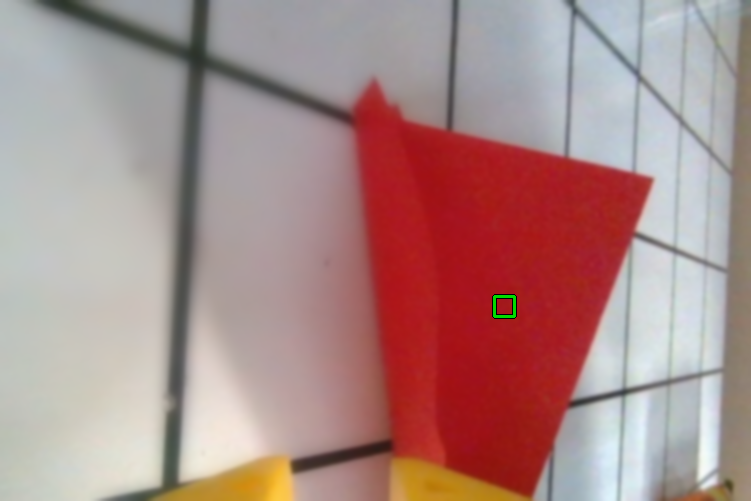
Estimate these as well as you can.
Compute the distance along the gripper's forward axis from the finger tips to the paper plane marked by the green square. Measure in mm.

about 89mm

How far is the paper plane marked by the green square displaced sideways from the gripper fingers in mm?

right by 57mm

